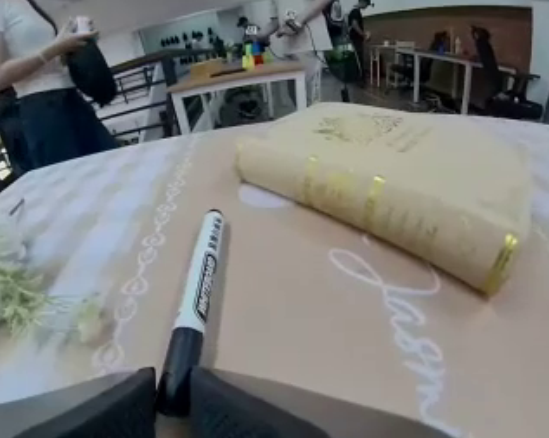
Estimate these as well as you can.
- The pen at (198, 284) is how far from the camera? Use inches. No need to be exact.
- 6 inches
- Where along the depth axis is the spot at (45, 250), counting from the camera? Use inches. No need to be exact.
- 7 inches
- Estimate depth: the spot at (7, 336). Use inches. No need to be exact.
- 4 inches
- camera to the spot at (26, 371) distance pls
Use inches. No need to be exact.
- 4 inches
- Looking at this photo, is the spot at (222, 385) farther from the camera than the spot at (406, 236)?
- no
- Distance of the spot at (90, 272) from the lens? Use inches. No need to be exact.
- 6 inches
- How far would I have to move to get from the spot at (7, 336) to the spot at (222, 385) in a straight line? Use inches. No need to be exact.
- 6 inches
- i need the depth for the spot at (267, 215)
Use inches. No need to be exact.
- 9 inches
